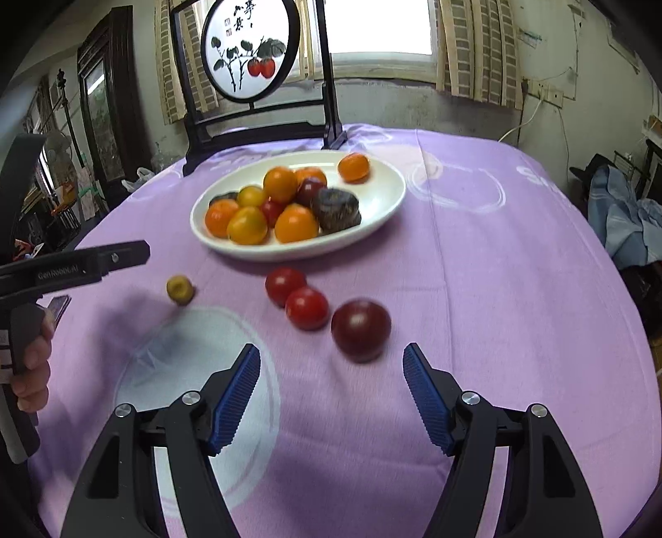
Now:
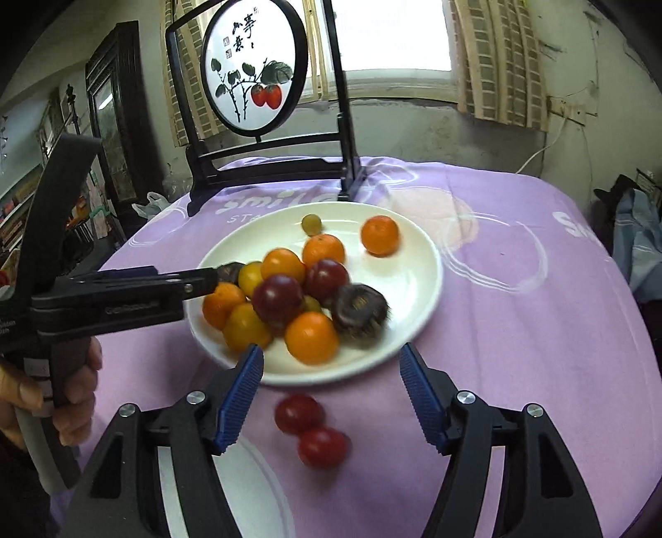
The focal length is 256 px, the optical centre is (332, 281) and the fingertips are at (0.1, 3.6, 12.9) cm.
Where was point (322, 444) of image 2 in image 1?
[306, 297]
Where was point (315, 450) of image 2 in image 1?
[300, 303]
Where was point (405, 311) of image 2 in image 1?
[374, 211]
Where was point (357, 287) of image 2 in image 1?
[333, 189]
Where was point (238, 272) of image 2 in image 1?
[236, 195]
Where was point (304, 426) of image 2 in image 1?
[290, 289]
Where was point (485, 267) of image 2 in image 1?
[447, 194]
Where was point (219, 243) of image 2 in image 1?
[218, 181]
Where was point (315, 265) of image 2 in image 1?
[302, 182]
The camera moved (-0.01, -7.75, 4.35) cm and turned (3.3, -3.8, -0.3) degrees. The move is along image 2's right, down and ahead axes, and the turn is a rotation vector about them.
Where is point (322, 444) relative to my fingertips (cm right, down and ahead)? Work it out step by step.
Match in image 1: (306, 297)
Lens distortion: too large to triangulate
Estimated depth ≈ 13.1 cm
Right of the camera ≈ -0.6 cm
Down from the camera ≈ 9.8 cm
From the fingertips = (right, down, depth) - fingertips = (-0.6, 9.8, 13.1) - (0.1, 3.6, 12.9) = (-0.7, 6.2, 0.2) cm
Is that point where the fingertips would close? no
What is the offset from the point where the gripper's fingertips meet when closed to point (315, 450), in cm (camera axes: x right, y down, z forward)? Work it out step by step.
Match in image 1: (300, 303)
Lens distortion: too large to triangulate
Estimated depth ≈ 12.8 cm
Right of the camera ≈ -1.0 cm
Down from the camera ≈ 10.0 cm
From the fingertips = (right, down, depth) - fingertips = (-1.0, 10.0, 12.8) - (0.1, 3.6, 12.9) = (-1.1, 6.4, -0.1) cm
Is that point where the fingertips would close? no
